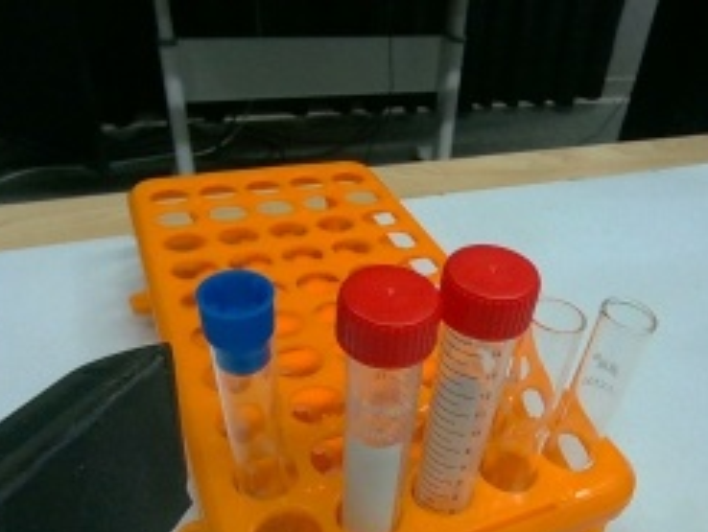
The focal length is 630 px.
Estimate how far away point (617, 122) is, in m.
2.448
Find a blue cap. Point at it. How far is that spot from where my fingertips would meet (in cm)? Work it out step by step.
Where the fingertips would meet: at (482, 387), depth ≈ 11.4 cm
Blue cap: at (237, 294), depth ≈ 13.2 cm
Ahead = object depth - fingertip depth = 13.2 - 11.4 = 1.8 cm
Right of the fingertips ≈ -5.0 cm
Down from the fingertips ≈ -1.8 cm
Distance = sqrt(ahead^2 + right^2 + down^2) = sqrt(1.8^2 + (-5.0)^2 + (-1.8)^2) = 5.6 cm
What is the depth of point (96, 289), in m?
0.315
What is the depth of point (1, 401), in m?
0.251
